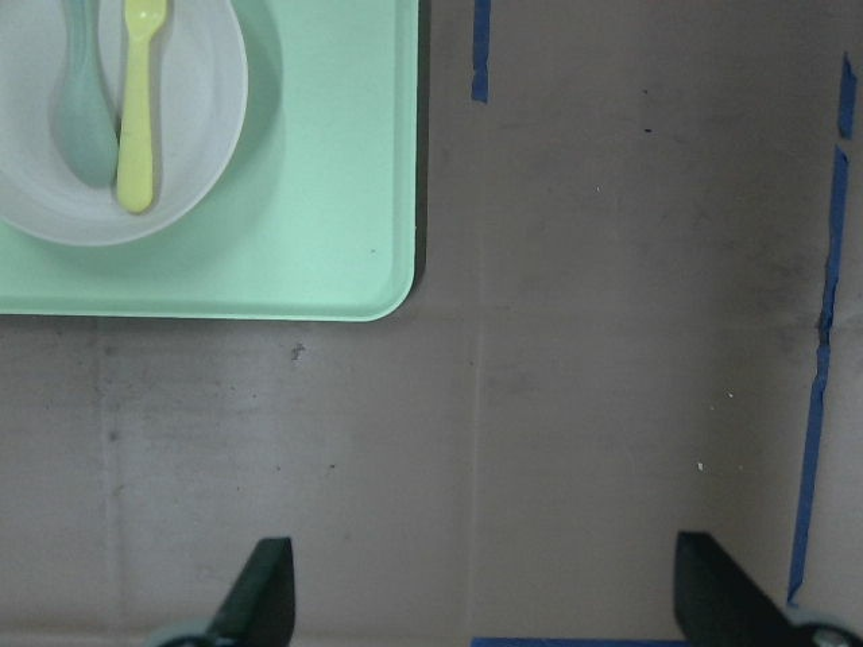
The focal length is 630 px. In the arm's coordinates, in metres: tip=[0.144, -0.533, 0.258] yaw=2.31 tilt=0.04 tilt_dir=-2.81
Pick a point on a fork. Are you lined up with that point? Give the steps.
Fork: pixel (132, 196)
Where the gripper would land: (450, 385)
Offset right in the image ≈ -0.196 m
Offset up in the image ≈ 0.128 m
Image right, in the arm's axes = (cos(yaw), sin(yaw)) = (cos(2.31), sin(2.31)) = (-0.674, 0.739)
Image up, in the arm's axes = (-sin(yaw), cos(yaw)) = (-0.739, -0.674)
Move = offset right × image right + offset up × image up = -0.196 × (-0.674, 0.739) + 0.128 × (-0.739, -0.674) = (0.038, -0.231) m
Goal = tip + move = (0.144, -0.533) + (0.038, -0.231) = (0.182, -0.764) m
Distance to move = √(0.038² + (-0.231)²) = 0.234 m
Lined up (within 0.02 m)? 0.234 ≥ 0.02, so no
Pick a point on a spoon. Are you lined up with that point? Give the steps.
Spoon: pixel (85, 131)
Where the gripper would land: (450, 385)
Offset right in the image ≈ -0.224 m
Offset up in the image ≈ 0.169 m
Image right, in the arm's axes = (cos(yaw), sin(yaw)) = (cos(2.31), sin(2.31)) = (-0.674, 0.739)
Image up, in the arm's axes = (-sin(yaw), cos(yaw)) = (-0.739, -0.674)
Move = offset right × image right + offset up × image up = -0.224 × (-0.674, 0.739) + 0.169 × (-0.739, -0.674) = (0.026, -0.279) m
Goal = tip + move = (0.144, -0.533) + (0.026, -0.279) = (0.170, -0.812) m
Distance to move = √(0.026² + (-0.279)²) = 0.280 m
Lined up (within 0.02 m)? 0.280 ≥ 0.02, so no
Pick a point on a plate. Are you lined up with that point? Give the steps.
Plate: pixel (198, 50)
Where the gripper would land: (450, 385)
Offset right in the image ≈ -0.151 m
Offset up in the image ≈ 0.216 m
Image right, in the arm's axes = (cos(yaw), sin(yaw)) = (cos(2.31), sin(2.31)) = (-0.674, 0.739)
Image up, in the arm's axes = (-sin(yaw), cos(yaw)) = (-0.739, -0.674)
Move = offset right × image right + offset up × image up = -0.151 × (-0.674, 0.739) + 0.216 × (-0.739, -0.674) = (-0.058, -0.257) m
Goal = tip + move = (0.144, -0.533) + (-0.058, -0.257) = (0.086, -0.790) m
Distance to move = √((-0.058)² + (-0.257)²) = 0.263 m
Lined up (within 0.02 m)? 0.263 ≥ 0.02, so no
